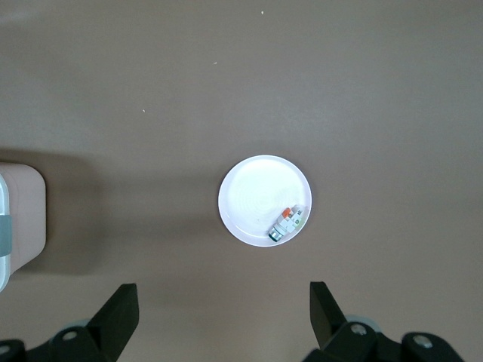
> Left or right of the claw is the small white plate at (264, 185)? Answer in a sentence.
In the photo, the small white plate at (264, 185) is found to the right of the gripper.
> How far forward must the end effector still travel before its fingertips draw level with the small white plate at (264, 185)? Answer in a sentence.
The small white plate at (264, 185) lies ahead of the gripper tips, along the gripper axis, by 42.5cm.
